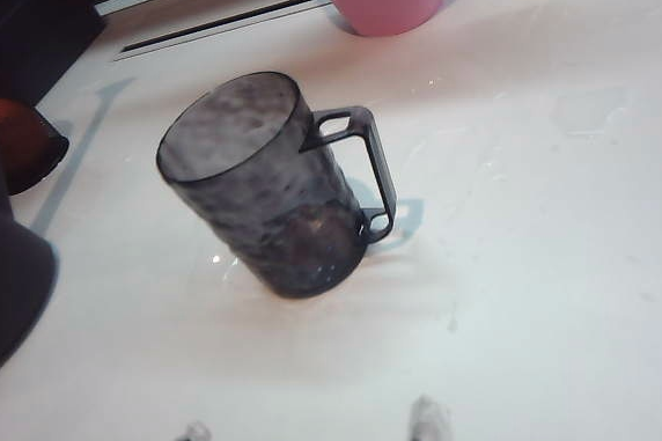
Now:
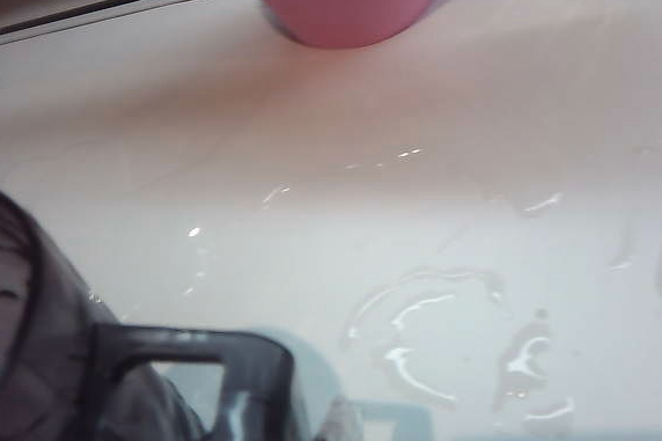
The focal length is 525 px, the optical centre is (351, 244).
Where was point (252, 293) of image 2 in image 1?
[348, 155]
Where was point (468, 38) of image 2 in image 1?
[461, 24]
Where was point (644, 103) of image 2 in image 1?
[551, 45]
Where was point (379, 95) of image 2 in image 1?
[410, 57]
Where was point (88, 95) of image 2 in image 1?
[215, 79]
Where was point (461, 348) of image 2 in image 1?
[459, 156]
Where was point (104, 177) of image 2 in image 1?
hidden
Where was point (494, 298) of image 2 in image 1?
[475, 135]
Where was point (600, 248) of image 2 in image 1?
[525, 108]
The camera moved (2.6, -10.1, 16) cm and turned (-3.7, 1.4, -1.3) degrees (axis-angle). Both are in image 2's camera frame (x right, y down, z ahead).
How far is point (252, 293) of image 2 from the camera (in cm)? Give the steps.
Same point in image 1: (348, 155)
Lens distortion: small
With the camera's turn undone = (348, 155) rotated by (3.7, -1.4, 1.3) degrees = (337, 119)
Parallax in y = 119 - 293 = -174 px
Pixels from centre = 119 - 244 = -125 px
Depth = (focal length * move down - pixels from centre * move ahead) / parallax = (525 * (-10.1) - (-125) * 16) / (-174) = (-5302.5 - (-2000)) / (-174) = -3302.5 / (-174) = 19.0 cm
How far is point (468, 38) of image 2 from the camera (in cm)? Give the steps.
Same point in image 1: (461, 24)
Lens distortion: small
With the camera's turn undone = (461, 24) rotated by (3.7, -1.4, 1.3) degrees = (456, -13)
Parallax in y = -13 - 38 = -51 px
Pixels from centre = -13 - 244 = -257 px
Depth = (focal length * move down - pixels from centre * move ahead) / parallax = (525 * (-10.1) - (-257) * 16) / (-51) = (-5302.5 - (-4112)) / (-51) = -1190.5 / (-51) = 23.3 cm
